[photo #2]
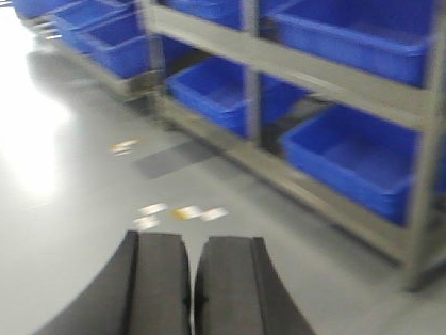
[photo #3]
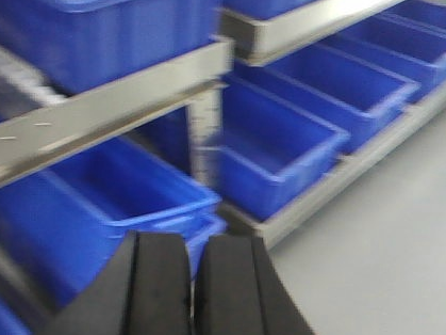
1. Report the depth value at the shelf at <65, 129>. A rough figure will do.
0.8 m
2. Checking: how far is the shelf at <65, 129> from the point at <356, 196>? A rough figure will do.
1.4 m
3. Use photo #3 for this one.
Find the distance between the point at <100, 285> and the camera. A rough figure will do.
0.1 m
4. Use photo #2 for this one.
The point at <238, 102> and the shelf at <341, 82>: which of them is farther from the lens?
the point at <238, 102>
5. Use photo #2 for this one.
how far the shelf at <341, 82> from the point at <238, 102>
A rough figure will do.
0.8 m
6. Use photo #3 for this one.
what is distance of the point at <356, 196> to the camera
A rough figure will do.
2.0 m
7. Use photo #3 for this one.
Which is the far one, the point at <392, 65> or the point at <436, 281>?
the point at <392, 65>
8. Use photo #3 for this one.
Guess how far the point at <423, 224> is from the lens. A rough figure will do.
1.8 m
